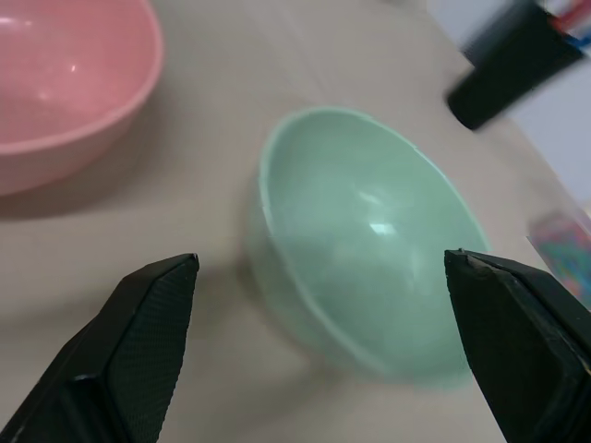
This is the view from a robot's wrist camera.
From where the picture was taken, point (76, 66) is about 18.6 cm away.
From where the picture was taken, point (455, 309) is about 9.5 cm away.
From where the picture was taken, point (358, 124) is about 20.7 cm away.
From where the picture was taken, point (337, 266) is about 21.8 cm away.
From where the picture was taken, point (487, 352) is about 7.8 cm away.
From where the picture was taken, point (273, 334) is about 17.8 cm away.
